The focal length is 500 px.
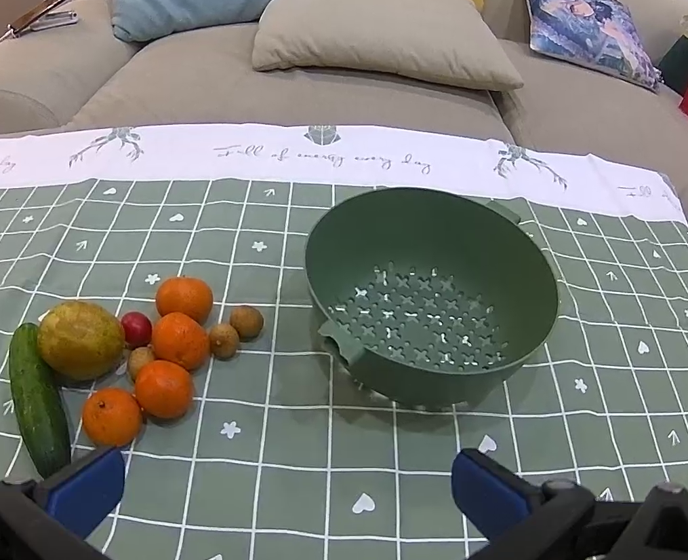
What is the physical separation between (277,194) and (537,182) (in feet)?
1.10

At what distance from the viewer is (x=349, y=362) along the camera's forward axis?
0.988 ft

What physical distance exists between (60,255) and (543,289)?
0.45m

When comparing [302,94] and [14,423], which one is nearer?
[14,423]

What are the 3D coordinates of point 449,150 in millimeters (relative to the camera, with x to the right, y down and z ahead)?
(144, -176, 665)

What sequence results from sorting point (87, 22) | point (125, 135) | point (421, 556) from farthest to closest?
point (87, 22) → point (125, 135) → point (421, 556)

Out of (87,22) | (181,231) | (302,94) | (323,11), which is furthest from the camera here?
(87,22)

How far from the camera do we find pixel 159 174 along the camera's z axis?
57.9 centimetres

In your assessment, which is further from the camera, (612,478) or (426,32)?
(426,32)

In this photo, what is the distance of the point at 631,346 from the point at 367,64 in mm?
589

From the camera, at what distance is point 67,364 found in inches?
13.01

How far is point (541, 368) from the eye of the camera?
0.41 m

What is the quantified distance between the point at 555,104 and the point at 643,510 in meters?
0.90

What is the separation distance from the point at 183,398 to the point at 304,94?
555 mm

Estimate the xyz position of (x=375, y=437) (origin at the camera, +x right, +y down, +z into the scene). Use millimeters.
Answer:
(24, 111, 351)

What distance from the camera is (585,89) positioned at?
902mm

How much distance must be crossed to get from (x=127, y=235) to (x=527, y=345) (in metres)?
0.40

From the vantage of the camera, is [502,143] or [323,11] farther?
[323,11]

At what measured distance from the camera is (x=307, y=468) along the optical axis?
330 millimetres

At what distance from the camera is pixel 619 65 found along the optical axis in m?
0.96

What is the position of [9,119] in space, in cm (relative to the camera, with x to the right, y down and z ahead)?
(-55.4, -28.9, 69.6)

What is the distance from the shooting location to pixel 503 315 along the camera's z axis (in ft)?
1.39

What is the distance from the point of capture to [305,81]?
0.78 m
